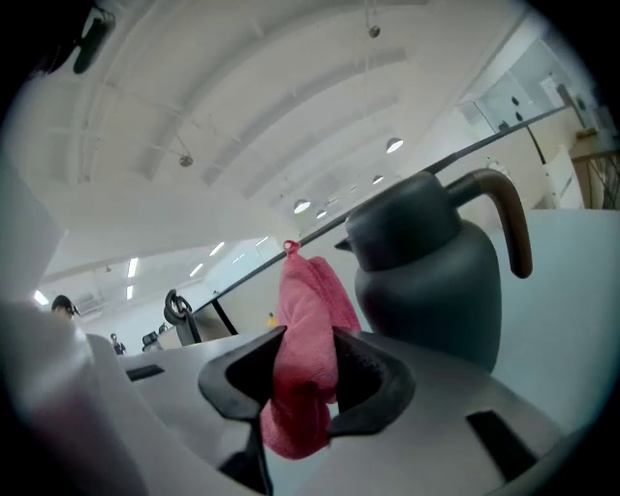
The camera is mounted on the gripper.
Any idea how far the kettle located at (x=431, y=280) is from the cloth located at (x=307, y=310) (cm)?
They're about 8.2 cm apart.

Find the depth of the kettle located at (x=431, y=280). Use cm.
The kettle located at (x=431, y=280) sits about 7.5 cm away.

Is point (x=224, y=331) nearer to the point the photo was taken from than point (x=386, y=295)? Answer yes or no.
No.

